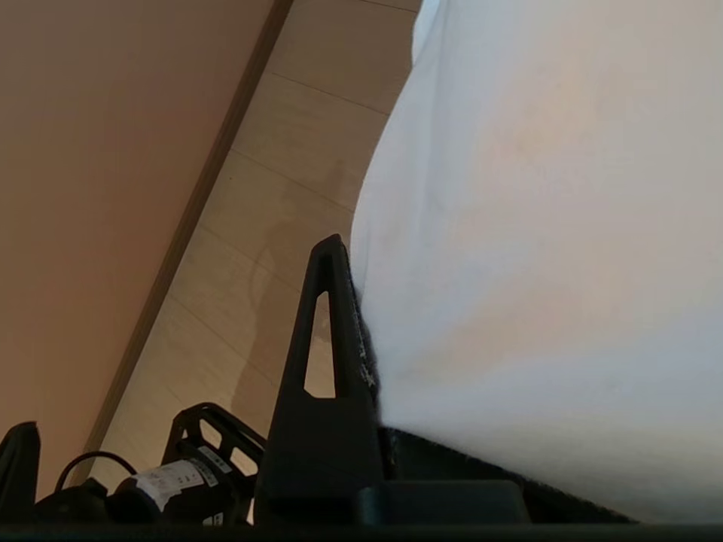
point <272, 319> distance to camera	1.103m
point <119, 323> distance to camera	1.218m
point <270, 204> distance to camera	1.121m
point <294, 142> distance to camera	1.089m
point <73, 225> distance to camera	1.003m
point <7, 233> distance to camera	0.915m
